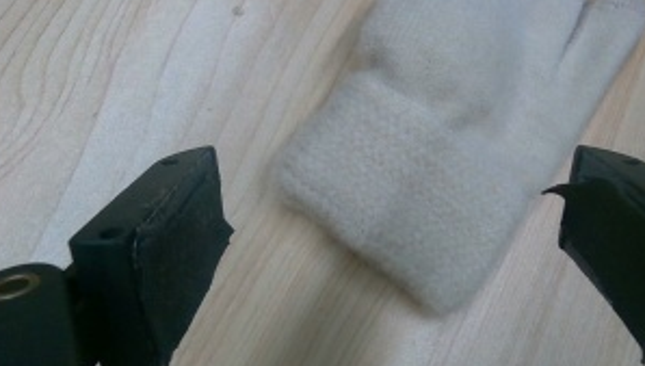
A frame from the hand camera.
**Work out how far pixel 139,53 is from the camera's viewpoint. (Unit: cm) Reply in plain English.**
17.0 cm or so.

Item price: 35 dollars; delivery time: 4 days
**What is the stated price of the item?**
The stated price of the item is 35 dollars.

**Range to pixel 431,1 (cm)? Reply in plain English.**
Approximately 16.5 cm.

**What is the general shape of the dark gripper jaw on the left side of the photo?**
Block-like, with angular edges.

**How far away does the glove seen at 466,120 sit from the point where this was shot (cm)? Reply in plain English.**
Around 16.2 cm.

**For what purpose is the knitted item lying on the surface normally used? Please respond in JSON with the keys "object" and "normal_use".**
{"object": "glove", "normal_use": "covering and protecting the hand"}

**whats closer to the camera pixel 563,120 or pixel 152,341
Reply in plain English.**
Pixel 152,341 sits closer.

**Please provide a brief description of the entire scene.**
A pale knitted glove lies on a light surface with a wood-grain pattern, with its cuff facing the camera. The dark jaws of a gripper are visible at the left and right edges of the photo, on either side of the glove.

